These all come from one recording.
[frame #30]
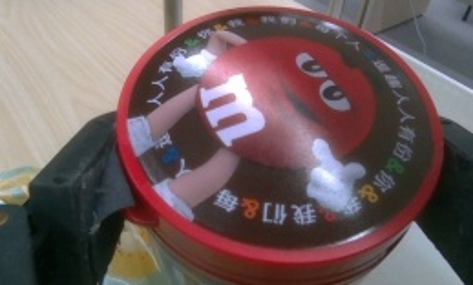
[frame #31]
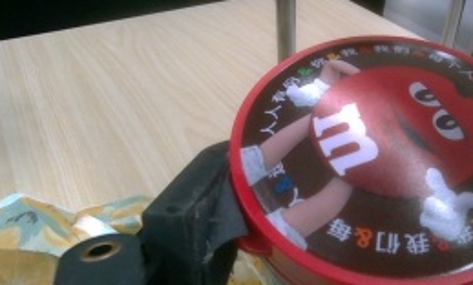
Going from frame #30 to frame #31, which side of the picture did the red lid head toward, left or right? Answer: right
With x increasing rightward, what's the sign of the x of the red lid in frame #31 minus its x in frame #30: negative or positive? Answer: positive
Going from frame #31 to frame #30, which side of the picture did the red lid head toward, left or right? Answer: left
